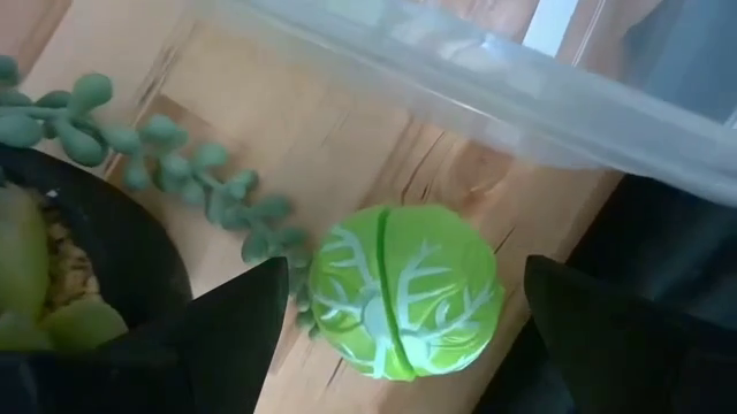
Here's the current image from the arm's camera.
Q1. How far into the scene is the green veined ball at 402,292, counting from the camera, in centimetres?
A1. 8.9 cm

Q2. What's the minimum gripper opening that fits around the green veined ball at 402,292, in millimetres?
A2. 51 mm

